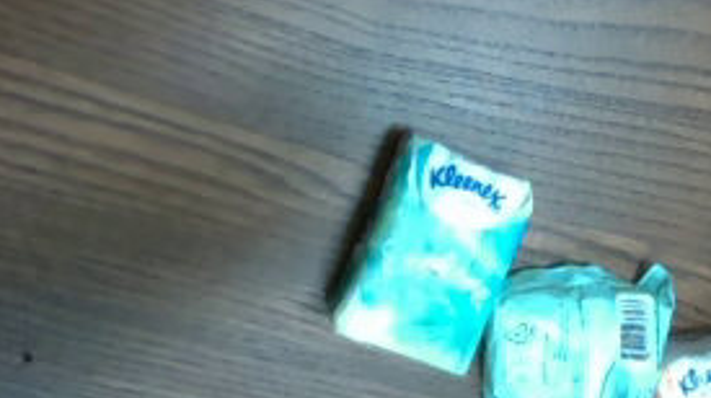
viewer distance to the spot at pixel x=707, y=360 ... 0.321 m
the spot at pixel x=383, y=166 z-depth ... 0.320 m
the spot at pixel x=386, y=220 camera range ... 0.296 m
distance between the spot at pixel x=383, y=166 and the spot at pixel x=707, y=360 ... 0.151 m
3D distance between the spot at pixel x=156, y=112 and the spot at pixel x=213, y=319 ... 0.076 m
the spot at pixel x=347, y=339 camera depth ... 0.328 m
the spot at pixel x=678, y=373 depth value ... 0.318 m
